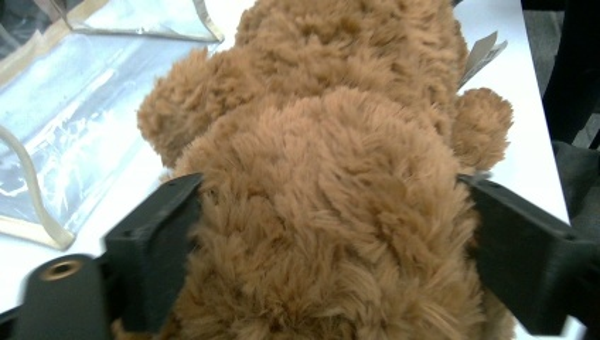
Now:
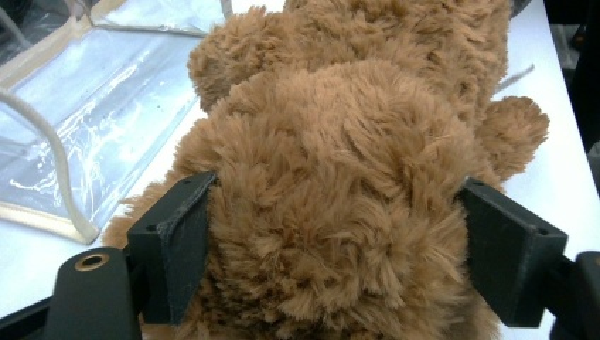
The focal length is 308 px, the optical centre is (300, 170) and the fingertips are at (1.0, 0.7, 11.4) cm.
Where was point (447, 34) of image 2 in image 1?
[403, 41]
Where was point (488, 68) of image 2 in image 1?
[448, 65]
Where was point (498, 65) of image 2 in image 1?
[457, 59]
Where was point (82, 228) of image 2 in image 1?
[55, 234]
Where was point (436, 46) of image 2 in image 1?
[396, 54]
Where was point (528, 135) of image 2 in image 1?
[499, 122]
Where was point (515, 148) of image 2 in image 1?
[491, 136]
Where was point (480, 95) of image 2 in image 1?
[448, 93]
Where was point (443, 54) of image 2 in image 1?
[404, 61]
